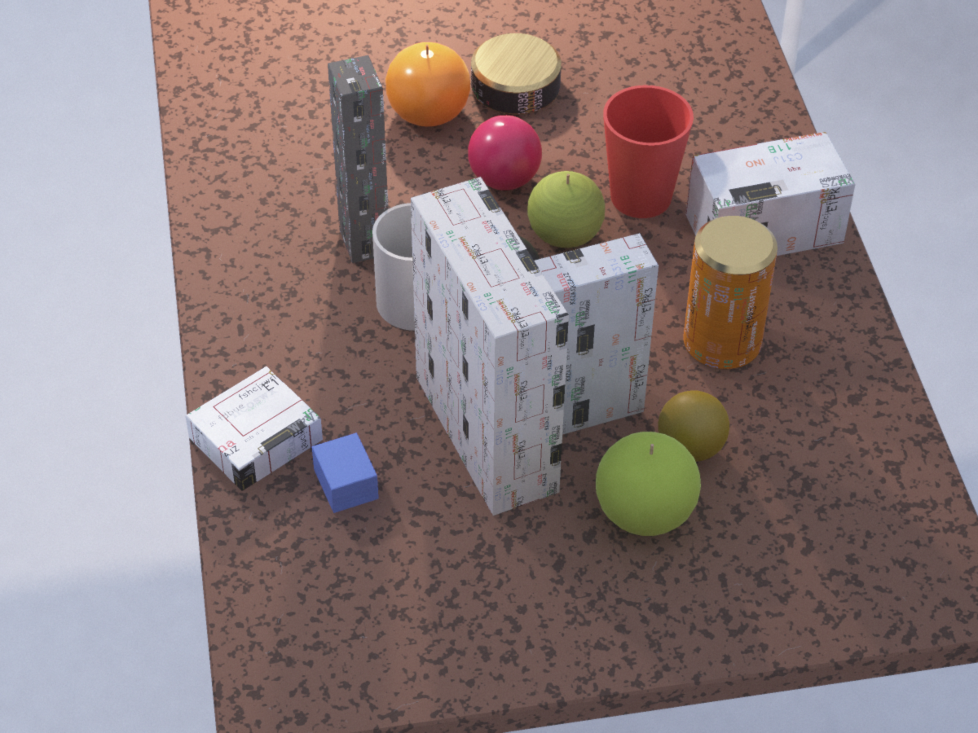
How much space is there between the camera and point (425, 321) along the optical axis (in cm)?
154.9

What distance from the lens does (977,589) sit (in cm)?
149.6

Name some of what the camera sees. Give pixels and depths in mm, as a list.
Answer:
- can [516, 73]: 1836 mm

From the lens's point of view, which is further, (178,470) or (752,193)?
(178,470)

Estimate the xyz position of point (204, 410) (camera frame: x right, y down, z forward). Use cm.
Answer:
(-22.7, 3.5, 157.0)

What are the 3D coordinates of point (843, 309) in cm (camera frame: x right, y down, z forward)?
(30.5, -4.9, 168.8)

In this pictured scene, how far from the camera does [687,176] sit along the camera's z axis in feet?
5.893

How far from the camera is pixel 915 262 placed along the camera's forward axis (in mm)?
2834

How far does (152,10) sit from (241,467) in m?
0.616

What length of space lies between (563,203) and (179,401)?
109.4cm

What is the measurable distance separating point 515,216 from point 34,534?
1019 mm

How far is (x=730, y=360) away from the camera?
1.627 meters

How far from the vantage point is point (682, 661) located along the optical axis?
1.452 m

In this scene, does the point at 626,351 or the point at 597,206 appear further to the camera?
the point at 597,206

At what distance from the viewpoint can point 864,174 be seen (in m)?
2.955

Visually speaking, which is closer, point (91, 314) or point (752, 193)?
point (752, 193)

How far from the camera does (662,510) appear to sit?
147.9cm
